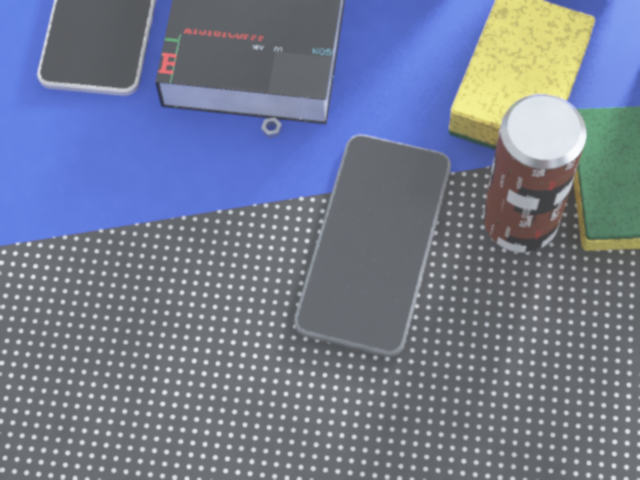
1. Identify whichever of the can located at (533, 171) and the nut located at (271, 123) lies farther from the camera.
The nut.
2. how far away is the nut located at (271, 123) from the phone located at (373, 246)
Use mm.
About 125 mm.
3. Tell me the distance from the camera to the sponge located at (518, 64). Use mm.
About 1005 mm.
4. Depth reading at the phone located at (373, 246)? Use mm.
About 977 mm.
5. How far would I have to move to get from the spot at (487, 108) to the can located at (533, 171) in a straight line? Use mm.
About 132 mm.
